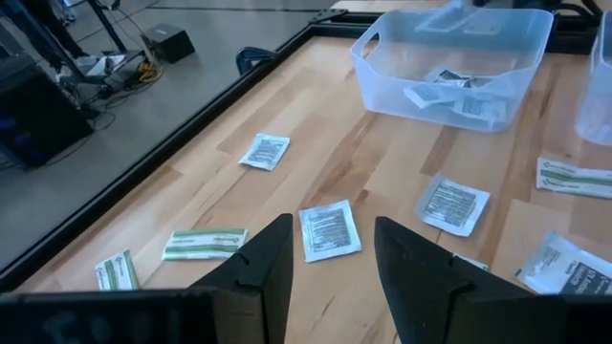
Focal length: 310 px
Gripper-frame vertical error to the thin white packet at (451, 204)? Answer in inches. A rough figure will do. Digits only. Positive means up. -3
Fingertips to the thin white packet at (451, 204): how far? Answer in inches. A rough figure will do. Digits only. 9
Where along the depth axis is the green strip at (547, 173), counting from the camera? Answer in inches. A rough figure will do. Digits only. 11
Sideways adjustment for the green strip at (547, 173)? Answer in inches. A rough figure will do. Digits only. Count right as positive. 8
